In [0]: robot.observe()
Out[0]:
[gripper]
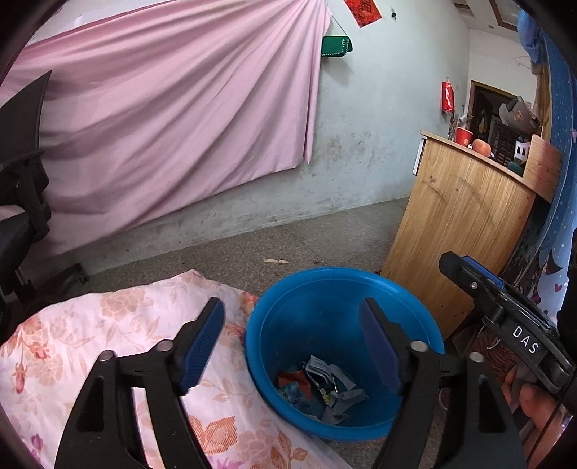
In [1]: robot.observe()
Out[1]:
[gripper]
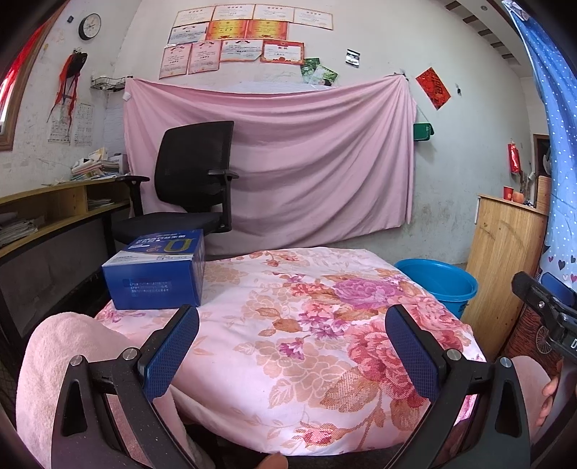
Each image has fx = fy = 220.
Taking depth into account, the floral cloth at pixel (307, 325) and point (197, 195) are 39.5in apart.
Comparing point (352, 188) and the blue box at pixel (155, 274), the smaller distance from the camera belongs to the blue box at pixel (155, 274).
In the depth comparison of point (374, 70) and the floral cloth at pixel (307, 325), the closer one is the floral cloth at pixel (307, 325).
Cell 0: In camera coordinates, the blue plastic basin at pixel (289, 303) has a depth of 13.2in.
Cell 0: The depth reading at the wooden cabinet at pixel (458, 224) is 20.8in.
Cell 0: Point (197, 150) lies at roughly 31.2in from the camera.
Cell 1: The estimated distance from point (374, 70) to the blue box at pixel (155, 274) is 68.6in.
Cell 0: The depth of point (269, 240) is 48.2in.
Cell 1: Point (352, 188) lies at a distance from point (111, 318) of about 52.2in.
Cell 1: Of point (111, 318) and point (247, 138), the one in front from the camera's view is point (111, 318).
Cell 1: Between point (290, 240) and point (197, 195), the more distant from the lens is point (290, 240).
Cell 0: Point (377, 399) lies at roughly 12.4in from the camera.
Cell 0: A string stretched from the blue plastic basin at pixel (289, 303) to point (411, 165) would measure 85.9in.
